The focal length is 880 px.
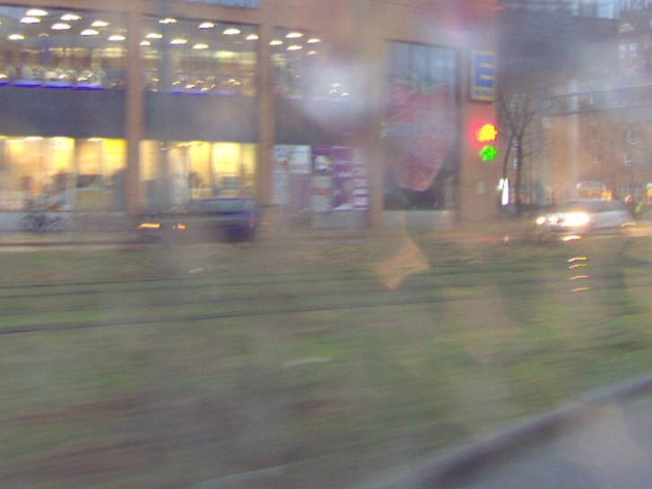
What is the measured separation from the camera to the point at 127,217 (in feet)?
141

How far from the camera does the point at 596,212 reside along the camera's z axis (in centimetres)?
3679

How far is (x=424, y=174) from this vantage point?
55.4 meters

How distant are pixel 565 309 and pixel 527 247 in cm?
1498

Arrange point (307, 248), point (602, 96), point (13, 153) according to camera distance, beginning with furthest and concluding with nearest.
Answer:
point (602, 96), point (13, 153), point (307, 248)

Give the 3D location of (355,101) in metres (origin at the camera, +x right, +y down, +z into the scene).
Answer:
(1.57, -7.80, 51.33)

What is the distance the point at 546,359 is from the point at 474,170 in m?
51.2

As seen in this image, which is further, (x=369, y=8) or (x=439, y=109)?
(x=439, y=109)

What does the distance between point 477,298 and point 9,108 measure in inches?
1266

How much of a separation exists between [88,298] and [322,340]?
5153 millimetres

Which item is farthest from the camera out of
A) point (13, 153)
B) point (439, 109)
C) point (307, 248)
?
point (439, 109)

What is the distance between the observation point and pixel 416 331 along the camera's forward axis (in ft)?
30.2

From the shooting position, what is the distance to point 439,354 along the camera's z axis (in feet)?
26.2

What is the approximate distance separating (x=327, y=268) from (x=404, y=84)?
122ft

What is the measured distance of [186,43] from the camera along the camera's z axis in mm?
5154

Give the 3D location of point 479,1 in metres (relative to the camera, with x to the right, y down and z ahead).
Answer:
(9.37, -14.71, 57.80)

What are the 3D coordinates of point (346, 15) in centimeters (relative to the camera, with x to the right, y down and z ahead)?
(112, -1242, 5046)

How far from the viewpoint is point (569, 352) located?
7.90 metres

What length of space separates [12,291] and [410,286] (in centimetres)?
656

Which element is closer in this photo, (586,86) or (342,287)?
(342,287)

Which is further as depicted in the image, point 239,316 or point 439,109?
point 439,109

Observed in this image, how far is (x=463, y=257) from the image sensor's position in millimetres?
22041

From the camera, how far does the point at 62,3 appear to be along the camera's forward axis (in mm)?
40765
